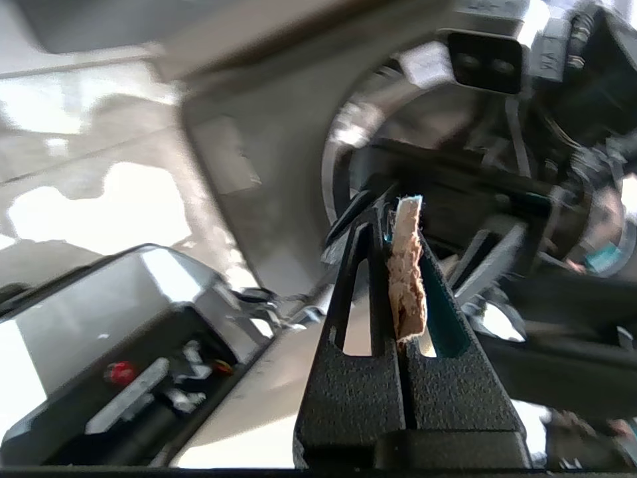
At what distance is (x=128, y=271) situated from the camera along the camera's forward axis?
57.1cm

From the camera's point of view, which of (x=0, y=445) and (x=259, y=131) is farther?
(x=259, y=131)

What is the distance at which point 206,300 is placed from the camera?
65.8 centimetres

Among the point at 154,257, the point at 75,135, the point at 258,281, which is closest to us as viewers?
the point at 154,257

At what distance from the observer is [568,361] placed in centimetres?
22.1

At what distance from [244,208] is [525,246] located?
0.844 m

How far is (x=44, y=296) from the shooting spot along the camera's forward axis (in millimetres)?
489

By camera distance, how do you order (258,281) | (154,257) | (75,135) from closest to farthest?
1. (154,257)
2. (75,135)
3. (258,281)

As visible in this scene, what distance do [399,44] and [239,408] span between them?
59.9 cm

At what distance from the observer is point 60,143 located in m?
0.786

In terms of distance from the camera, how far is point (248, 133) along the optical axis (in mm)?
914

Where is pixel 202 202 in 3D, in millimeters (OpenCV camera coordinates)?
(-271, -85, 1028)

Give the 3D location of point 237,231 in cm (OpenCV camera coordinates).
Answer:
(-19.5, -1.9, 106.6)

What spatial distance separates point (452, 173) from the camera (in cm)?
23.4

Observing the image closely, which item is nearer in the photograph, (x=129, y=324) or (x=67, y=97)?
(x=129, y=324)

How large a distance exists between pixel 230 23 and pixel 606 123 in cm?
74.0

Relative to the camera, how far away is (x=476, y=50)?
0.212 metres

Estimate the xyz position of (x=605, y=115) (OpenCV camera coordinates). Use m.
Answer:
(0.175, -0.075, 0.251)

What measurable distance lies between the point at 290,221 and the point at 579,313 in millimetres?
739

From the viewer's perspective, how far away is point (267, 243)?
104.3 cm

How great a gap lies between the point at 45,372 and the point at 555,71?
0.546m

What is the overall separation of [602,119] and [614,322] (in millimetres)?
133

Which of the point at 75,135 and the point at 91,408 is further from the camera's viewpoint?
the point at 75,135
